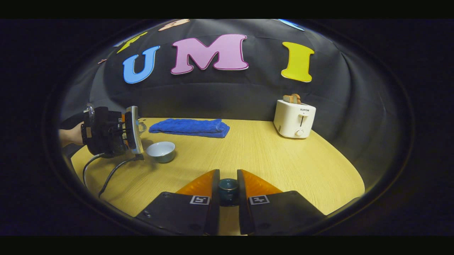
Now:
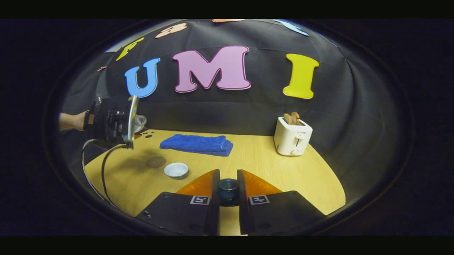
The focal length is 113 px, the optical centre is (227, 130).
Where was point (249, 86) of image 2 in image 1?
[246, 67]
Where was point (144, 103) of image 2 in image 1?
[139, 89]
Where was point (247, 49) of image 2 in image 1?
[244, 36]
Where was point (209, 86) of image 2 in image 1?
[206, 67]
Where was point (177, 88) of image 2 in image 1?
[173, 70]
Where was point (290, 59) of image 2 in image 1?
[287, 46]
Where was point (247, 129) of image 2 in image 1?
[245, 114]
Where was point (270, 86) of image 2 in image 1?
[268, 69]
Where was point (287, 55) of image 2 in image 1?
[283, 43]
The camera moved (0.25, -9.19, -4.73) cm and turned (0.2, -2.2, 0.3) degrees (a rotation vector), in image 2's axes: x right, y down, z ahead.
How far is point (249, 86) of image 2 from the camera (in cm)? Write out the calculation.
In image 1: (246, 67)
Lens distortion: too large to triangulate
Depth ≈ 48.0 cm
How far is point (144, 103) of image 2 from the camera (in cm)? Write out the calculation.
In image 1: (139, 89)
Lens distortion: too large to triangulate
Depth ≈ 57.7 cm
